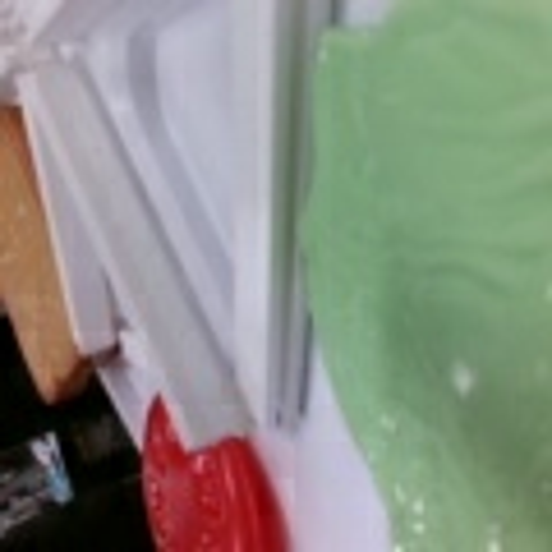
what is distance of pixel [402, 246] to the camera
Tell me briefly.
Roughly 68 millimetres.
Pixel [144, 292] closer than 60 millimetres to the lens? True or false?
false
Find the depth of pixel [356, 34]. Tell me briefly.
Roughly 70 millimetres from the viewpoint.
